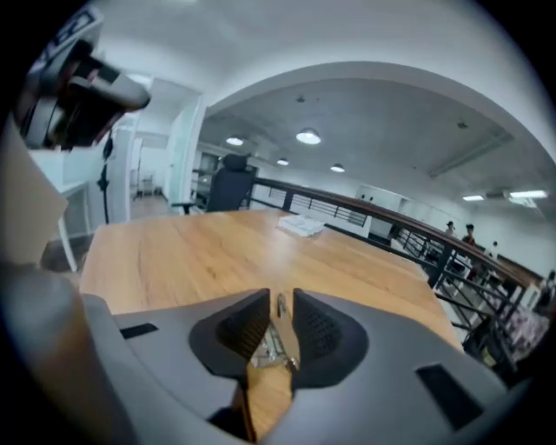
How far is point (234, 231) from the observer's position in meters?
0.498

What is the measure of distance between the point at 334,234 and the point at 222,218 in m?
0.636

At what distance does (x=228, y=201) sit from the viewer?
4.130 ft

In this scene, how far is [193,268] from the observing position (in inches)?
10.24

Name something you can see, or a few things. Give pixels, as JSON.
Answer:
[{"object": "clip", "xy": [271, 344]}]

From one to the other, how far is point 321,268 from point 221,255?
28.9cm

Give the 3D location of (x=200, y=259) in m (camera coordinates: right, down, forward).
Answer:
(-0.200, 0.084, 0.293)

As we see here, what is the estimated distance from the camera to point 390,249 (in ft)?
2.445

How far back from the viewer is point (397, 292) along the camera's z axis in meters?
0.309

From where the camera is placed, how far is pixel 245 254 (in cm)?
36.9

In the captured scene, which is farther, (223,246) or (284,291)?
(223,246)

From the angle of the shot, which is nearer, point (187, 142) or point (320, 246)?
point (320, 246)

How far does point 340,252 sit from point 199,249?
0.514m

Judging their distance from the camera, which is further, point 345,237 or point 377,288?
point 345,237

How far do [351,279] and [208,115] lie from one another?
3.815 metres

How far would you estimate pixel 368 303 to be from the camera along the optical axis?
10.25 inches

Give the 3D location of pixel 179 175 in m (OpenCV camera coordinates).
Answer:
(-2.219, -1.107, 2.375)

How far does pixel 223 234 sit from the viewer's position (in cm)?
45.4
